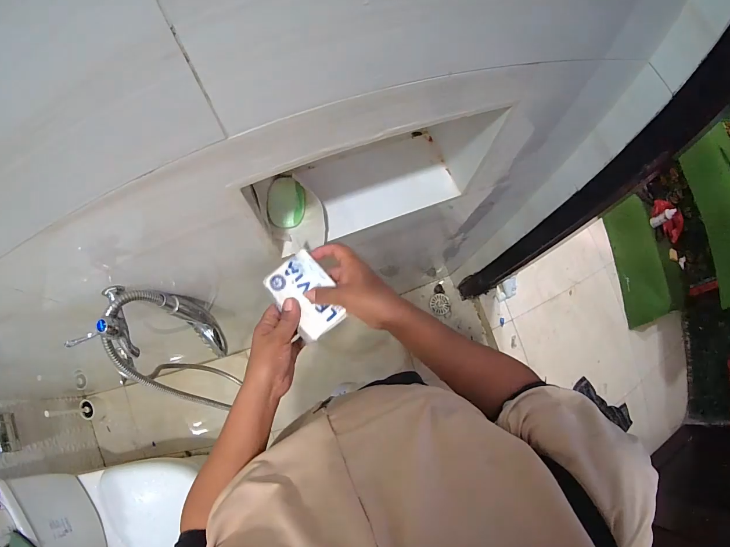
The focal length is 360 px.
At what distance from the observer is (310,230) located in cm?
55.0

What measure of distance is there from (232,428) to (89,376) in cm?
147.8

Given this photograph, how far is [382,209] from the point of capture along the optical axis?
0.552 m

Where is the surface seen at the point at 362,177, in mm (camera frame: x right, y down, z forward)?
(-1, -155, 565)

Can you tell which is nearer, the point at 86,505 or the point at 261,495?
the point at 261,495

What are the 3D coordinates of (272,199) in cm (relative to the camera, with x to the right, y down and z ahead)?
(-13.9, -11.3, 51.9)

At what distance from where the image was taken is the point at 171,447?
130.5 centimetres

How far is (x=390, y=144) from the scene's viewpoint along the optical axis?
1.865ft

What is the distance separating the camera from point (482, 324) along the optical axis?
144.1cm

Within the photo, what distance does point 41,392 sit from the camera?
941 millimetres

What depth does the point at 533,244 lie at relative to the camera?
871 millimetres

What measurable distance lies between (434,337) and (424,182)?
0.280 meters

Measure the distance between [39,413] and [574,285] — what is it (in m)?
2.430

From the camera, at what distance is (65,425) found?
1.100 m

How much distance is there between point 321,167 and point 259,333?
29.4 centimetres

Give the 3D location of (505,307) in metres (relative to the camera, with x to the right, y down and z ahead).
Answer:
(0.589, 0.140, 1.400)

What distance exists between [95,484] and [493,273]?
1592 millimetres

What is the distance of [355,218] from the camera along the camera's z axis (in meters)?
0.546

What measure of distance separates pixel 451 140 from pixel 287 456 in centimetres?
52.4
